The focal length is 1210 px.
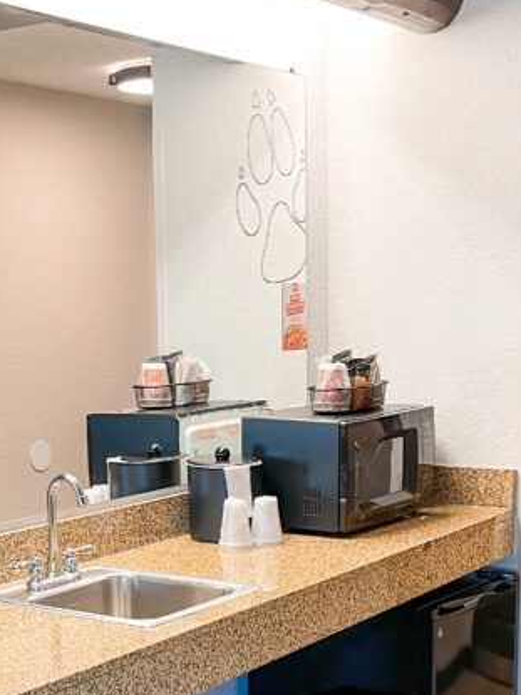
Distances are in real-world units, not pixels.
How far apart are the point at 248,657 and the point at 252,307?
1.26 m

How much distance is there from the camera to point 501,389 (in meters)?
3.17

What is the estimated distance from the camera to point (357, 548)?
273 cm

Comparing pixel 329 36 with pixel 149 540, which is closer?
pixel 149 540

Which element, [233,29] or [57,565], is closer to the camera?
[57,565]

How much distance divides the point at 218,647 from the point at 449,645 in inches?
34.0

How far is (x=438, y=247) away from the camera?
326 centimetres

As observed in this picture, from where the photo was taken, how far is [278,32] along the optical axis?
3345mm

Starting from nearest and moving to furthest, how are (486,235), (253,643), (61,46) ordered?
(253,643) → (61,46) → (486,235)

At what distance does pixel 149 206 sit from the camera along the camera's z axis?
2.98 metres

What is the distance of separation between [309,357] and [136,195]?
71 cm

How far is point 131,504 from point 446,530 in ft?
2.48

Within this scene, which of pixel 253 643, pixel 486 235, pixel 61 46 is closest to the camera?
pixel 253 643

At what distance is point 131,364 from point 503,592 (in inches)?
42.7

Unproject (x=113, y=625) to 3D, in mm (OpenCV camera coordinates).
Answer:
(-259, 487, 2083)

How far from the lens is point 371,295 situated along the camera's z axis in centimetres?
337

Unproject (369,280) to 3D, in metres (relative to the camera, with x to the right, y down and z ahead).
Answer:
(0.29, -0.17, 3.37)

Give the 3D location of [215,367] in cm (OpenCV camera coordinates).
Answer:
(-12, 5, 315)

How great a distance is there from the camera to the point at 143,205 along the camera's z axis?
9.69 feet

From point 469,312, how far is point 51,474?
47.9 inches

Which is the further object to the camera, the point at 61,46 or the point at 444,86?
the point at 444,86

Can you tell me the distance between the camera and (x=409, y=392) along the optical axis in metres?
3.33

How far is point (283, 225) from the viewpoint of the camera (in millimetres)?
3301
